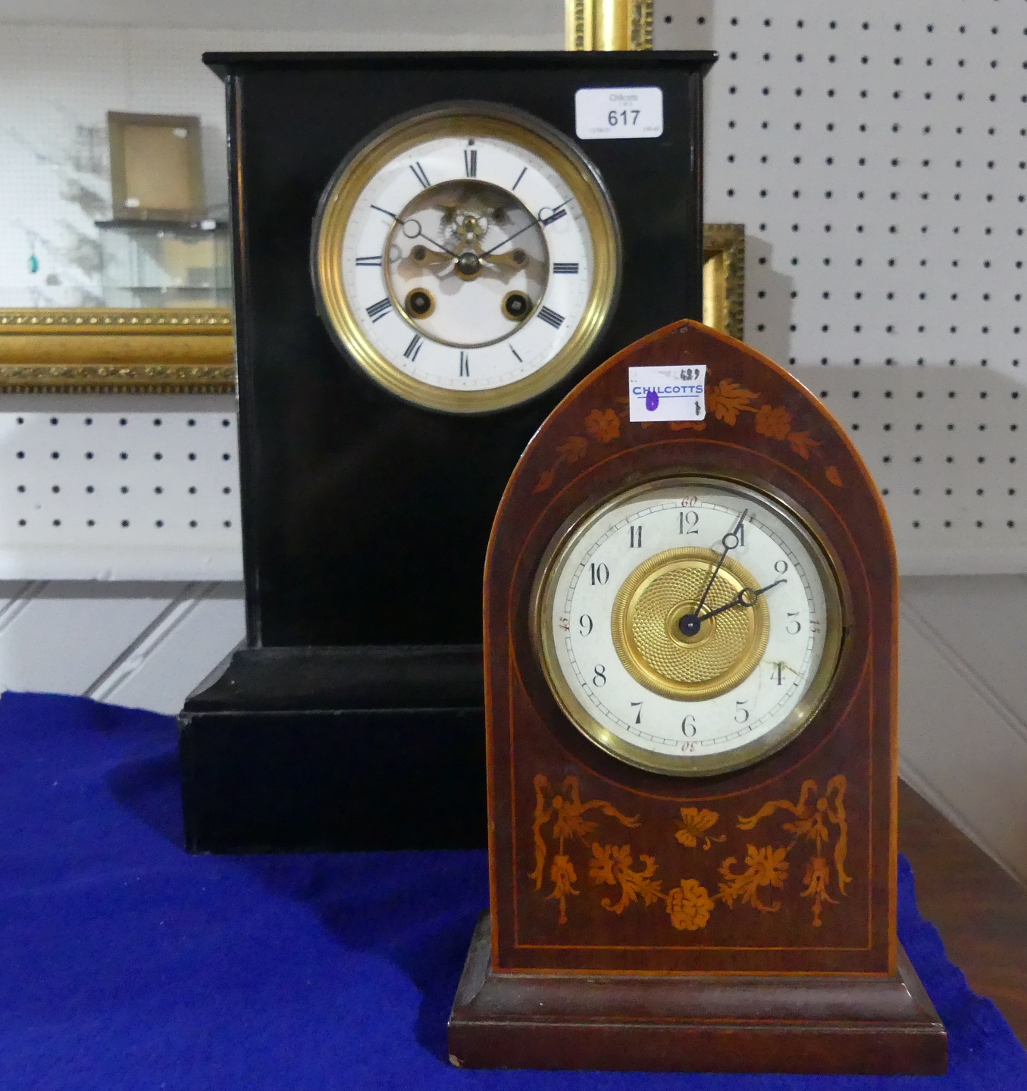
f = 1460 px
Measure the width of the white enamel clock dial near (690, 624) from the image. Measure in millimeters.

119 millimetres

Need the mahogany arched mantel clock near (690, 742)'s length. Measure in millimeters.

295 millimetres

The black slate mantel clock near (411, 401): how long? Measure in millimeters.

425 millimetres

Depth comparison between the black slate mantel clock near (411, 401) and the stepped wooden clock base: which is farther?

the black slate mantel clock

Length of the stepped wooden clock base (longest side)? Measure in millimeters.

189 millimetres

